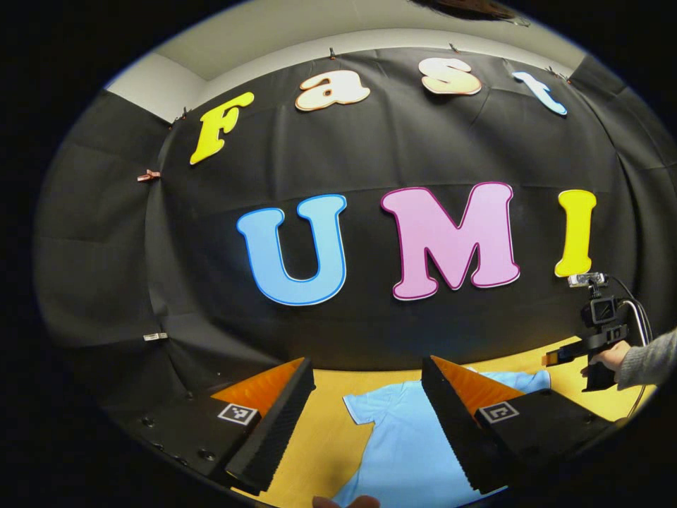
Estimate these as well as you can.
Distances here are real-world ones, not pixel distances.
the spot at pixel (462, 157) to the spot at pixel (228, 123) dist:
0.78m
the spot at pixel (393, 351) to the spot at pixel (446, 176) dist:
0.57m
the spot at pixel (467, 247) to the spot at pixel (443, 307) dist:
0.19m
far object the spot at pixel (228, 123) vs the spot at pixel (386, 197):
The spot at pixel (228, 123)
